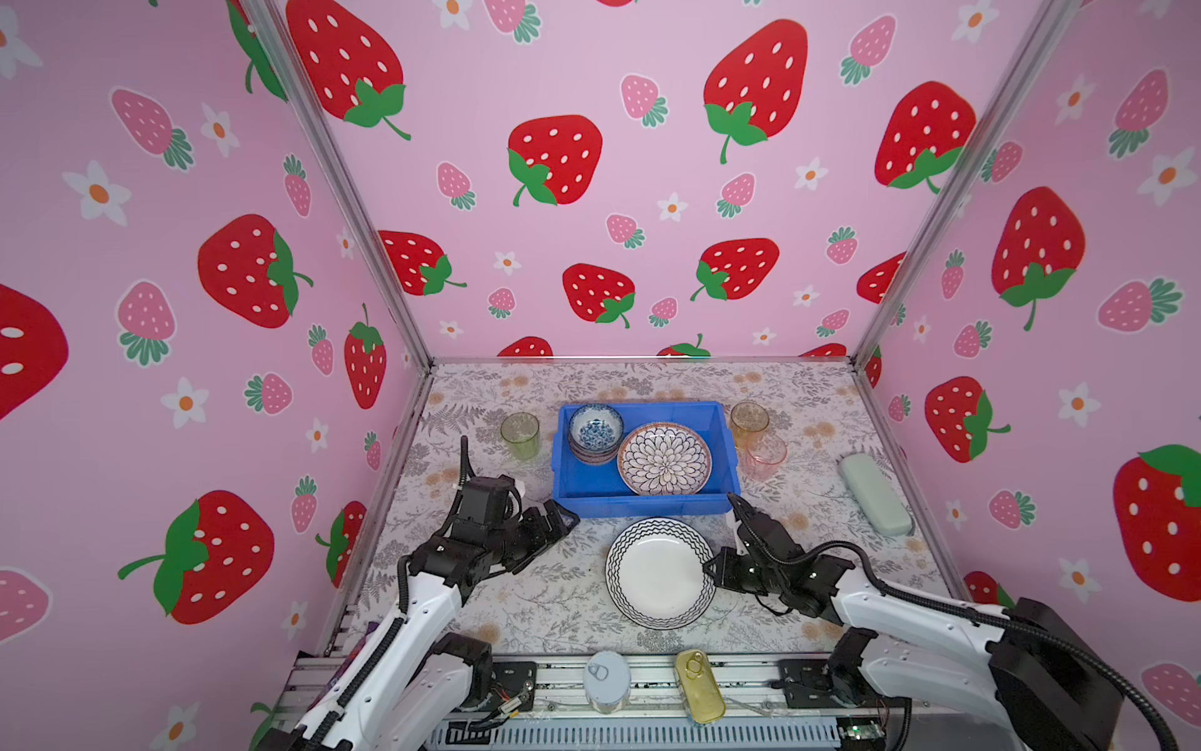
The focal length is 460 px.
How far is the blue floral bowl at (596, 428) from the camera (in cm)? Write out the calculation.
Edge pixels: (570, 428), (622, 428)
Actual size ~ 11.4 cm
Size in pixels = 622 - 570 = 52 px
Depth = focal length * actual size / size in pixels = 460 * 11.4 / 52 = 100.8 cm
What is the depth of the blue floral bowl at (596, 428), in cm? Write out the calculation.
Edge pixels: (596, 403), (596, 452)
Actual size ~ 10.7 cm
Size in pixels = 452 - 403 = 49 px
Depth = focal length * actual size / size in pixels = 460 * 10.7 / 49 = 100.4 cm
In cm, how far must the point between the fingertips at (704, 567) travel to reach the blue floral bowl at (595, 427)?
36.4
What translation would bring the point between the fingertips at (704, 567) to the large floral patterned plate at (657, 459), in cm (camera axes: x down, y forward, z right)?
-18.3, 16.9, -7.4
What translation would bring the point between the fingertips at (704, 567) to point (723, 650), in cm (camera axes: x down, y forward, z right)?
12.2, -6.2, 2.1
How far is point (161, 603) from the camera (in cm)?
55.4
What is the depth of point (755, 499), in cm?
98.1
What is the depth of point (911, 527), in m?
0.921
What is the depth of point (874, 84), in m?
0.784
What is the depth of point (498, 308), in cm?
116.0
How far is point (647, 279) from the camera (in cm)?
108.9
